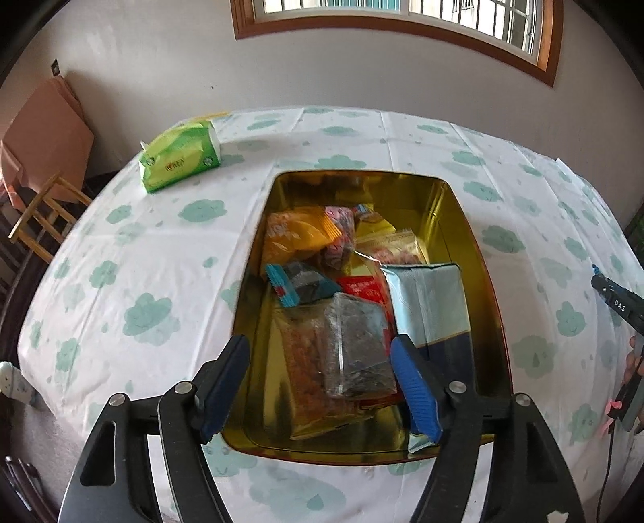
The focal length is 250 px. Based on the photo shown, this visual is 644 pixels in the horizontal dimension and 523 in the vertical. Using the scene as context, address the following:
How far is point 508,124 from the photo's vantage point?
79.0cm

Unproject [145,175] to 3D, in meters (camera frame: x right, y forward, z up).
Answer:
(-0.274, 0.296, 0.154)

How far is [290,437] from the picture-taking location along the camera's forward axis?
0.139 meters

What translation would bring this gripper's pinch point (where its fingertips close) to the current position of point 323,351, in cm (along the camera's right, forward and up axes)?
(0.3, 3.2, -1.8)

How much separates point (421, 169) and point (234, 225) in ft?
0.866

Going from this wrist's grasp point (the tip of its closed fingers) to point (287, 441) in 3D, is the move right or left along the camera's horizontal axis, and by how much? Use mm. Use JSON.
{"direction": "left", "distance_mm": 22}

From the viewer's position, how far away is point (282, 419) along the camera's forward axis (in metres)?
0.152

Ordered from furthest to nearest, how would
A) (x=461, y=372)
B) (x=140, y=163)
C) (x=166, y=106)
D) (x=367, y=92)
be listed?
(x=166, y=106), (x=367, y=92), (x=140, y=163), (x=461, y=372)

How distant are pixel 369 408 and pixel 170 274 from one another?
0.226 metres

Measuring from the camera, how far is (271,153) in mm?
348

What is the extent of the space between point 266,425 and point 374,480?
87 millimetres

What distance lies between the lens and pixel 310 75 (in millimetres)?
869

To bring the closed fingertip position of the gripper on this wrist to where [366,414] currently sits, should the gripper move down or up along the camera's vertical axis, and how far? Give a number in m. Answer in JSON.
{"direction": "down", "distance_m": 0.056}

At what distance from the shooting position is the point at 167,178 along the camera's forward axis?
31.0cm

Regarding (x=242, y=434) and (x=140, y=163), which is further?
(x=140, y=163)

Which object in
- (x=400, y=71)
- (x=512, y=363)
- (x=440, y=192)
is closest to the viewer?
(x=512, y=363)

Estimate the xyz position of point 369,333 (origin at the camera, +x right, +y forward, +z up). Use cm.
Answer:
(2.9, 14.3, -3.5)

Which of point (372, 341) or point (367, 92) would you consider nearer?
point (372, 341)

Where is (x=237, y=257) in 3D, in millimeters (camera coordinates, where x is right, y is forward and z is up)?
(-82, 236, 16)

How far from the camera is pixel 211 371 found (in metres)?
0.080

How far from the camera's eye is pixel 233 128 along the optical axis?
43.0cm

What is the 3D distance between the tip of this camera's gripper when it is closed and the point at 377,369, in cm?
3.8

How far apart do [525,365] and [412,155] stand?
0.325 meters

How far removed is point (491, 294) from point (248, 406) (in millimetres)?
191

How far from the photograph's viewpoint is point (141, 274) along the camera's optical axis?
0.755ft

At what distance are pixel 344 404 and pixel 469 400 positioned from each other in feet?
0.311

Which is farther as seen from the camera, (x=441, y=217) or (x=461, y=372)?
(x=441, y=217)
